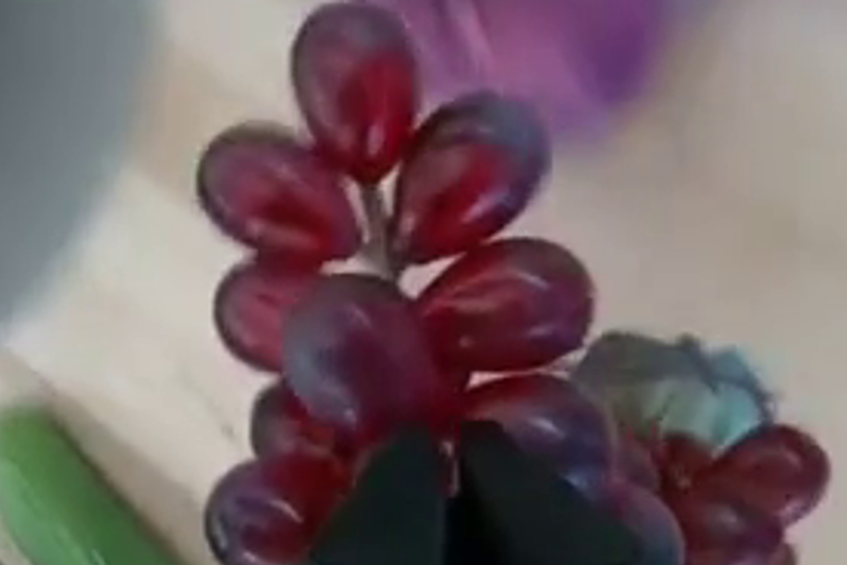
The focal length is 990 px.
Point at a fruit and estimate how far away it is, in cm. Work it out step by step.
Location: (271, 185)
Endpoints: (217, 138), (338, 260)
Size in pixels = √((338 − 217)² + (260 − 138)²) = 172 px
Physical size ≈ 2.3 cm
Depth = focal length × physical size ÷ size in pixels = 990 × 2.3 ÷ 172 = 13.2 cm
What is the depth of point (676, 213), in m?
0.264
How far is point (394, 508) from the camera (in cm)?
8.1
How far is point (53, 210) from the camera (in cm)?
36.2
